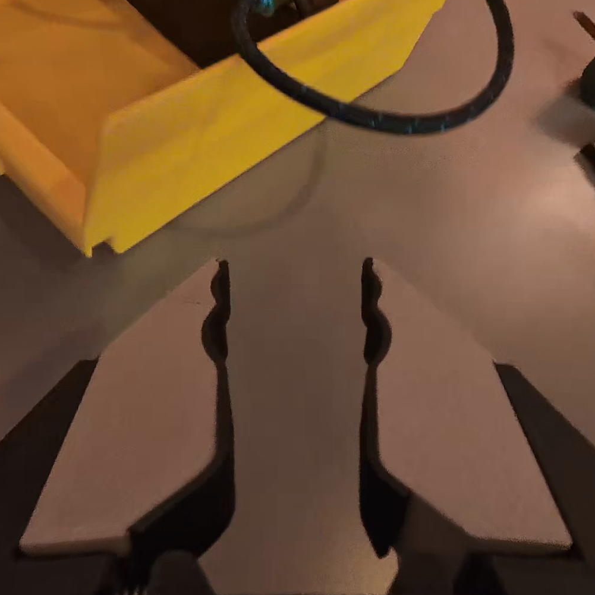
Operator: Farther one, the point at (42, 423) or the yellow bin near (221, 132)?
Robot: the yellow bin near (221, 132)
Operator: Camera-to-point at (397, 585) range?
Robot: about 0.057 meters
Operator: Is the point at (214, 317) nearer to the point the photo was taken from than the point at (477, 209)? (yes/no)
Robot: yes
Operator: Estimate how far from the lens the point at (215, 536) is.
Robot: about 0.075 meters
Operator: What's the distance from my viewpoint to the point at (321, 305)?
Robot: about 0.265 meters
Operator: What's the z-distance of the point at (436, 401) from the camera?
Robot: about 0.084 meters
